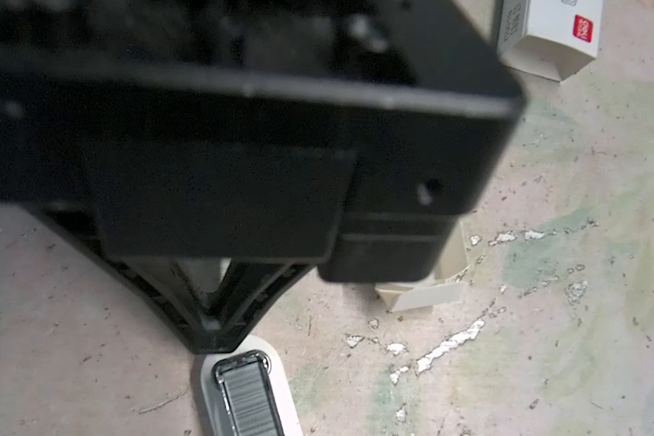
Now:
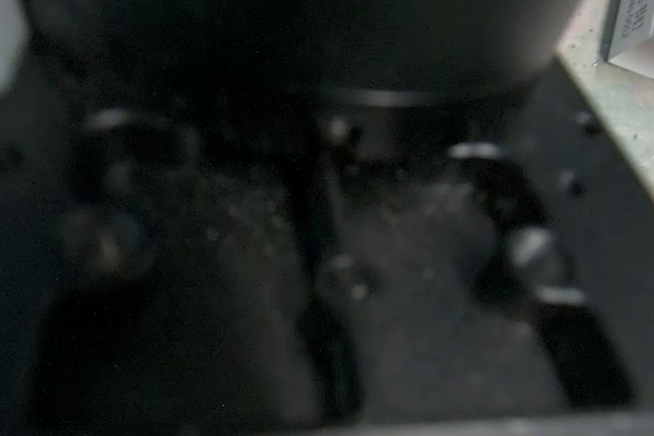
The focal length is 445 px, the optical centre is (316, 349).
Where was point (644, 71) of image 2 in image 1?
[526, 68]
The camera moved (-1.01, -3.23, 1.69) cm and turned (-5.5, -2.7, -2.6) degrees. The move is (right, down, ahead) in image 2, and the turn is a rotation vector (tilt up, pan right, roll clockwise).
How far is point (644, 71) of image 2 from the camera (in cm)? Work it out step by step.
Match in image 1: (526, 68)
Lens distortion: small, but non-square pixels can throw off triangulation
Estimated depth ≈ 14.8 cm
